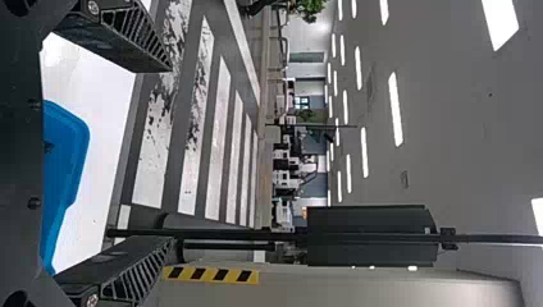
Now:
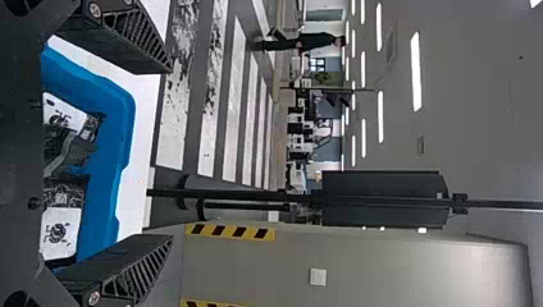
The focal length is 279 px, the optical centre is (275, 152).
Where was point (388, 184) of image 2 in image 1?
[375, 220]
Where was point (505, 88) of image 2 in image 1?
[479, 123]
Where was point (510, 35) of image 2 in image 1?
[478, 74]
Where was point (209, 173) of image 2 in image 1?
[190, 211]
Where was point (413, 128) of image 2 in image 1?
[396, 163]
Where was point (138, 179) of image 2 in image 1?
[94, 219]
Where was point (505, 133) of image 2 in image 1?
[484, 166]
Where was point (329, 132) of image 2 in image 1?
[315, 168]
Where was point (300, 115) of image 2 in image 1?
[285, 151]
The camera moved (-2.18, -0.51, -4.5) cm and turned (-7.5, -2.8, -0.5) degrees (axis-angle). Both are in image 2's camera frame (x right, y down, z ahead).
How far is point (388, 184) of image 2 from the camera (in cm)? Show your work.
Same point in image 1: (375, 220)
Lens distortion: small
Corrected for the turn = (375, 220) rotated by (7.5, 2.8, 0.5) degrees = (388, 184)
Shift in x = 388 - 388 = 0 px, too small to triangulate
Estimated depth ≈ 163.5 cm
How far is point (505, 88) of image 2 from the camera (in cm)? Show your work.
Same point in image 1: (479, 123)
Lens distortion: small
Corrected for the turn = (479, 123) rotated by (7.5, 2.8, 0.5) degrees = (506, 85)
Shift in y = 85 - 88 = -3 px, too small to triangulate
Estimated depth ≈ 234.0 cm
